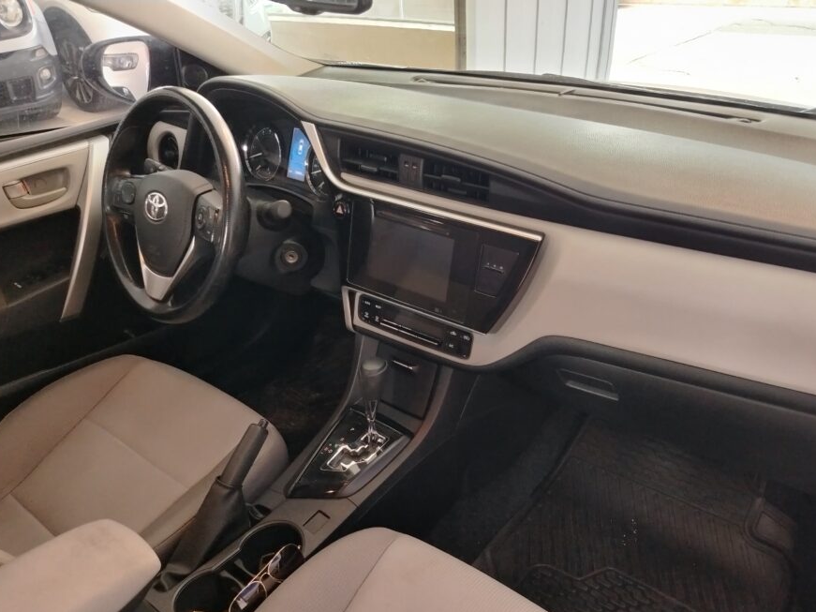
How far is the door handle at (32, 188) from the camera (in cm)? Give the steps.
Endpoints: (5, 196), (70, 175)
Actual size ~ 12.7 cm
Size in the image = sqrt((70 - 5)**2 + (196 - 175)**2) = 68 px
Focal length ~ 660 px
Depth = focal length * actual size / size in the image = 660 * 12.7 / 68 = 123.3 cm
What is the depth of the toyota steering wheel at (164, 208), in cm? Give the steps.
Endpoints: (172, 85), (172, 323)
Actual size ~ 39.4 cm
Size in the image = 323 - 85 = 238 px
Depth = focal length * actual size / size in the image = 660 * 39.4 / 238 = 109.3 cm
